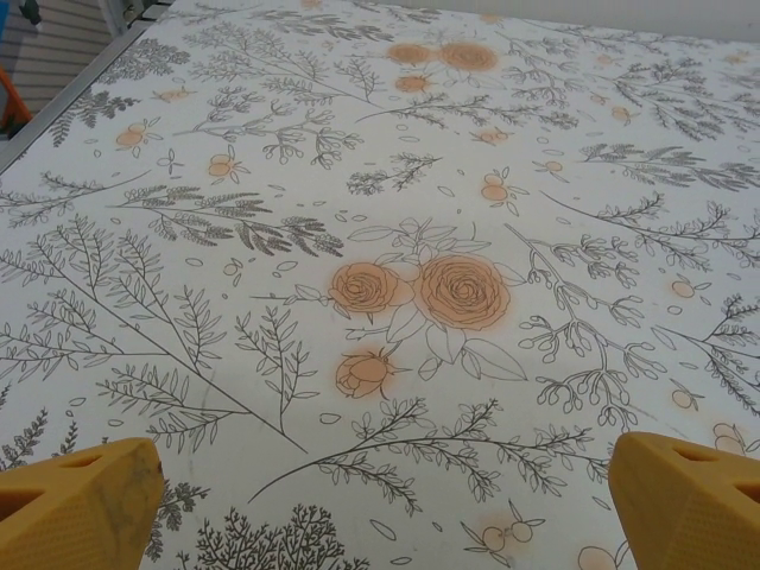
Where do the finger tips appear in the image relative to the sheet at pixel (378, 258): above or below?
below
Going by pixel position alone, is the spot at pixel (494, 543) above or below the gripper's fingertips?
below
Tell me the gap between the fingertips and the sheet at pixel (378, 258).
12.2cm
